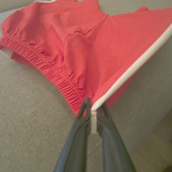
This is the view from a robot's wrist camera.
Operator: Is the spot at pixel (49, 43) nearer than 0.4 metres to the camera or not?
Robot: Yes.
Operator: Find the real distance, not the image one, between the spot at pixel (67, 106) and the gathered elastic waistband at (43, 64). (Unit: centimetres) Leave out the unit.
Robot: 6.4
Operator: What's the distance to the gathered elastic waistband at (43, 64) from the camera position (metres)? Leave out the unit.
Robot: 0.160
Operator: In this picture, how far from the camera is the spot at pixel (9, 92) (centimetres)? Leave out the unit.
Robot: 16.1
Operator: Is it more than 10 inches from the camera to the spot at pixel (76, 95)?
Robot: No.
